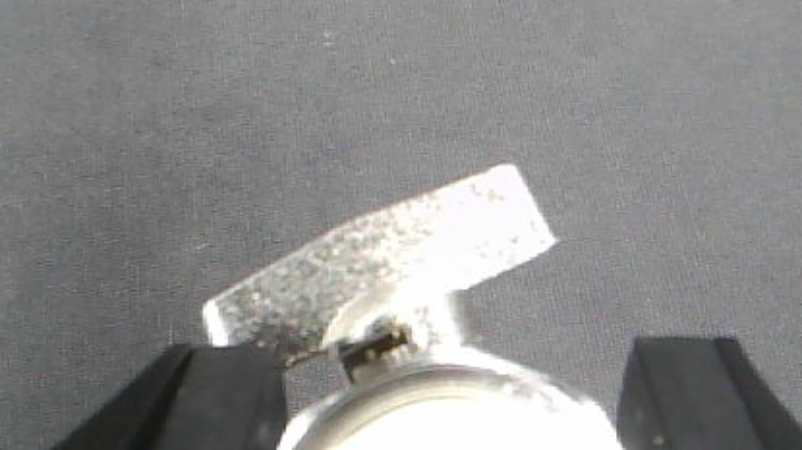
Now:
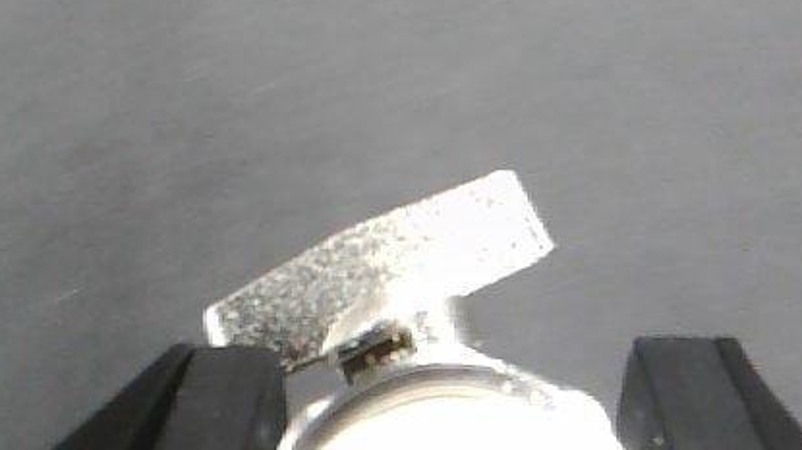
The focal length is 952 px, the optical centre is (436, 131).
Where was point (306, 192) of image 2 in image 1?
[424, 170]
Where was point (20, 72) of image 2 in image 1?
[146, 30]
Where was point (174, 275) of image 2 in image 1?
[291, 241]
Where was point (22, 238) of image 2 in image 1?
[143, 193]
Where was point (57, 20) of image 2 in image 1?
out of view
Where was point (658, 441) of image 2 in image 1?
on the gripper
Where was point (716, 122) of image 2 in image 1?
out of view
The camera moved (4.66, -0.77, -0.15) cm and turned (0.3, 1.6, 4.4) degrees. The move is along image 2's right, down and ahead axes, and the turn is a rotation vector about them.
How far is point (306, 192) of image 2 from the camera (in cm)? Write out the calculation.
In image 1: (424, 170)
Lens distortion: small
Without the rotation = (424, 170) rotated by (-0.3, -1.6, -4.4) degrees = (401, 177)
Parallax in x = 401 − 306 = 95 px
Pixels from centre = 401 − 436 = -35 px
Depth = (focal length × move right − pixels from centre × move ahead) / parallax = (952 × 4.66 − (-35) × (-0.15)) / 95 = (4436.32 − 5.25) / 95 = 4431.07 / 95 = 46.6 cm
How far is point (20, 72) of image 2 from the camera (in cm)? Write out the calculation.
In image 1: (146, 30)
Lens distortion: small
Without the rotation = (146, 30) rotated by (-0.3, -1.6, -4.4) degrees = (110, 58)
Parallax in x = 110 − 20 = 90 px
Pixels from centre = 110 − 436 = -326 px
Depth = (focal length × move right − pixels from centre × move ahead) / parallax = (952 × 4.66 − (-326) × (-0.15)) / 90 = (4436.32 − 48.9) / 90 = 4387.42 / 90 = 48.7 cm
